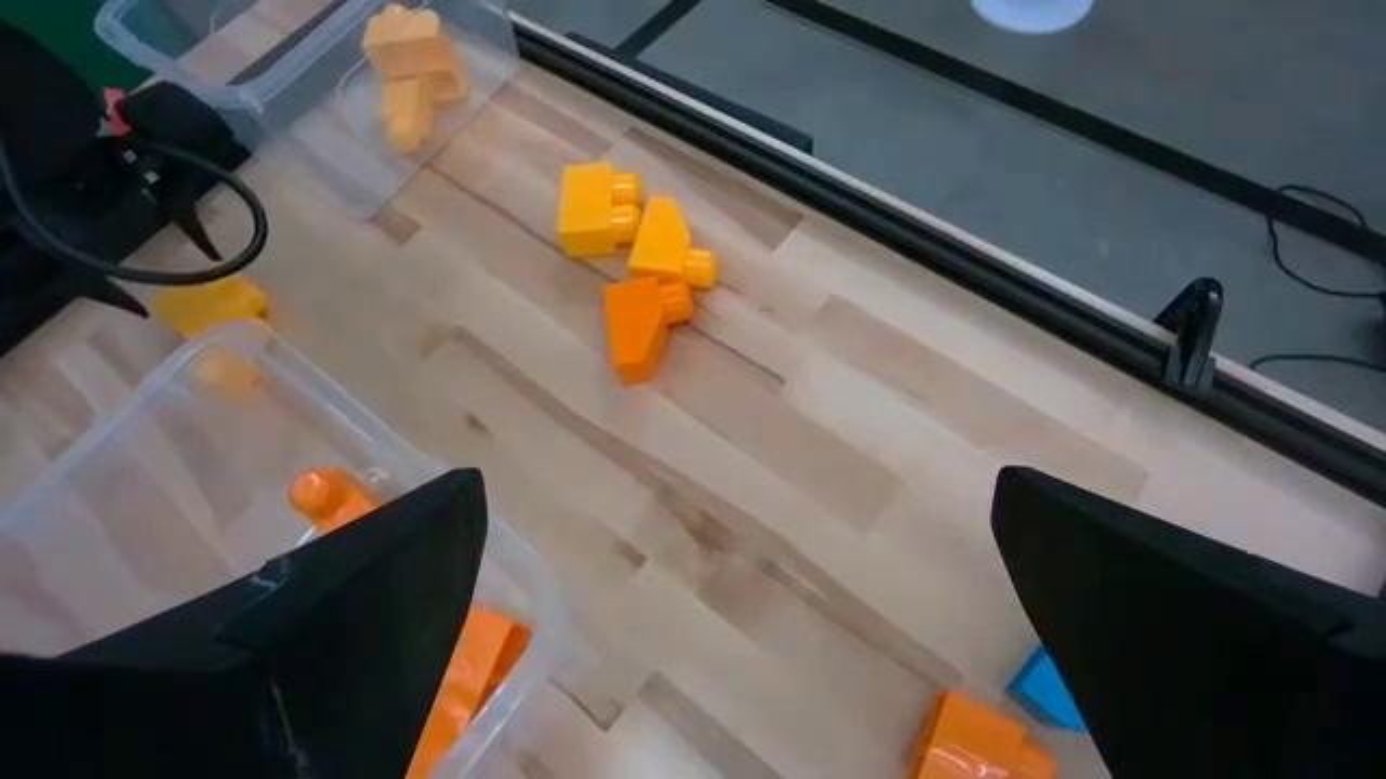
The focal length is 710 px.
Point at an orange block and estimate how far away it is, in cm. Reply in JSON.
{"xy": [646, 304], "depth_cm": 46.9}
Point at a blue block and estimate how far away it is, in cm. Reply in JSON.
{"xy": [1036, 689], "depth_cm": 34.2}
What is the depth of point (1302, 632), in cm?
6.1
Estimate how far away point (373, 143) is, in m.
0.54
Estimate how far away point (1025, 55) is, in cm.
170.5
